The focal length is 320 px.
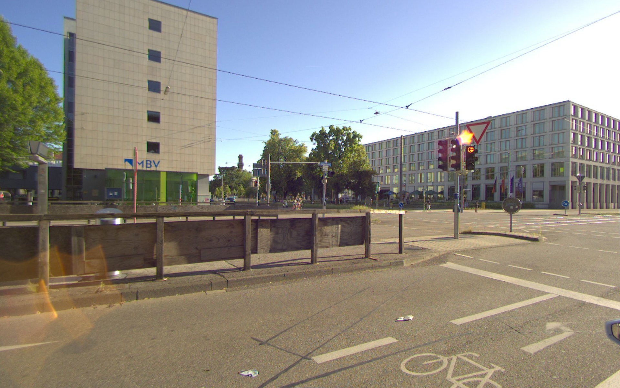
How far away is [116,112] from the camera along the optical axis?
33945mm

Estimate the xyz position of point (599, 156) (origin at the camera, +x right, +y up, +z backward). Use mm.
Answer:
(71793, 9704, -79424)

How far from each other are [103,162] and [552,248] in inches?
1496

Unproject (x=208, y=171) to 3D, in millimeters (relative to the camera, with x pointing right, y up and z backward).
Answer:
(-12653, 2889, -38839)

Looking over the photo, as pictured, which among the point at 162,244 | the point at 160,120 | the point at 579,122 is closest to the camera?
the point at 162,244

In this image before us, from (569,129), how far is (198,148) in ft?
257

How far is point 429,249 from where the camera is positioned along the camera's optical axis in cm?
856

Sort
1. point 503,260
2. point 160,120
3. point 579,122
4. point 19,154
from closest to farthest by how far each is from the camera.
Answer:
point 503,260
point 19,154
point 160,120
point 579,122

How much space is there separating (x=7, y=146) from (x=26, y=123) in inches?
105

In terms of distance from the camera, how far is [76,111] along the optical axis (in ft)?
106

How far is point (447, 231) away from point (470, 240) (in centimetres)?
277

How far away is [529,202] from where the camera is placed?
69181 mm

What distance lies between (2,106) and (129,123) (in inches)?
496

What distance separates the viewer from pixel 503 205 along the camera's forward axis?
13.3m

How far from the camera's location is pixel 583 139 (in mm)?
74669

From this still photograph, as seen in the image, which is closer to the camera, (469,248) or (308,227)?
(308,227)

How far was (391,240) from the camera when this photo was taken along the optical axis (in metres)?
10.1

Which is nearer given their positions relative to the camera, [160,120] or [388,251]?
[388,251]

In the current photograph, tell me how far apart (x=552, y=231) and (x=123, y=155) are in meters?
37.4

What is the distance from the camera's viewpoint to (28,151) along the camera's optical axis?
1221 cm

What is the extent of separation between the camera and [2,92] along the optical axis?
21.8 m

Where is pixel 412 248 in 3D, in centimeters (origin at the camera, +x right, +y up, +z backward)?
(269, -136, -858)

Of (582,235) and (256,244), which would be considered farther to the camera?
(582,235)
